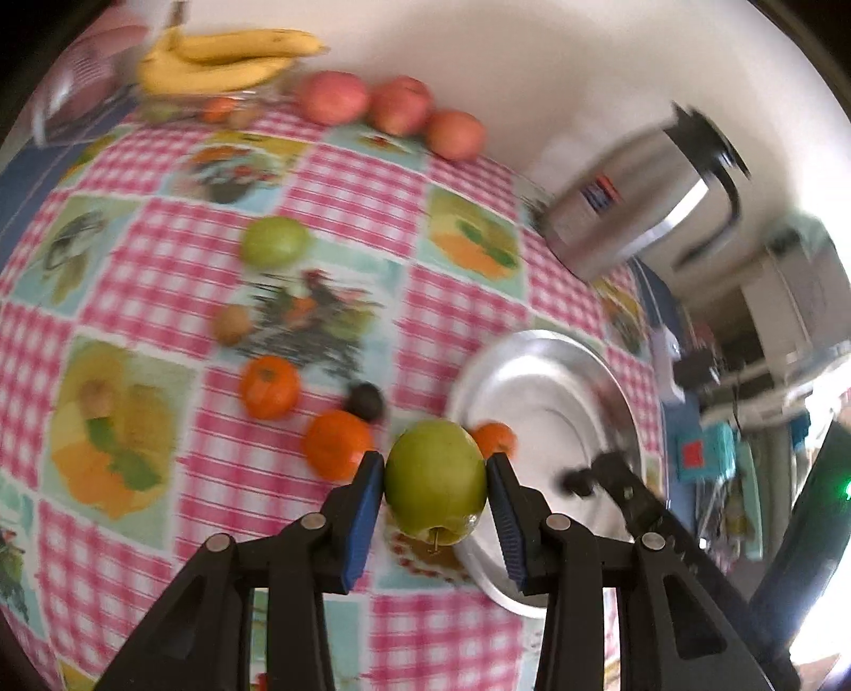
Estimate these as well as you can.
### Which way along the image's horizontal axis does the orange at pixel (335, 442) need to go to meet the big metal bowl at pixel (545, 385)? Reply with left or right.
Right

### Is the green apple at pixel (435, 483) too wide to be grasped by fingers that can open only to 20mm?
Yes

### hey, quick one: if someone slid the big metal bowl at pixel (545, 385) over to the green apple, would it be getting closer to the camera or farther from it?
Closer

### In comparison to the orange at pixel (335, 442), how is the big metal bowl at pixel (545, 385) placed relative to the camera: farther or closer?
Farther

